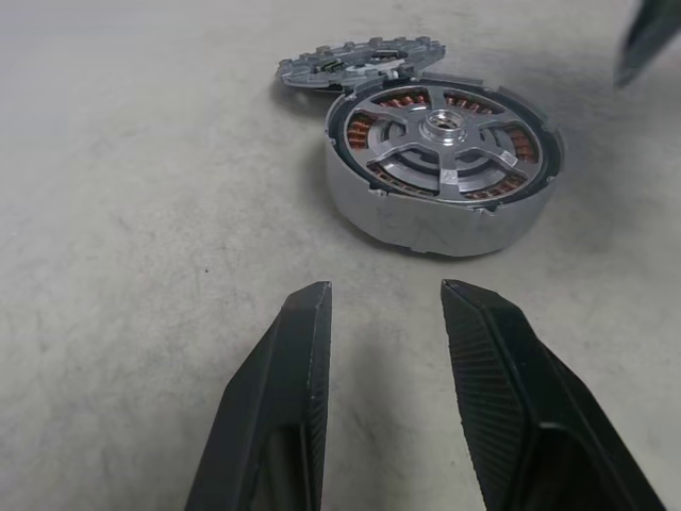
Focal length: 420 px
| farther item, point 641,210 vs point 654,357 | point 641,210 |
| camera-nearest of point 109,465 and point 424,104 | point 109,465 |
| point-to-point distance point 641,210–point 158,350 | 0.19 m |
| camera depth of point 583,197 | 0.17 m |
| point 45,227/point 158,350 closer to camera | point 158,350 |
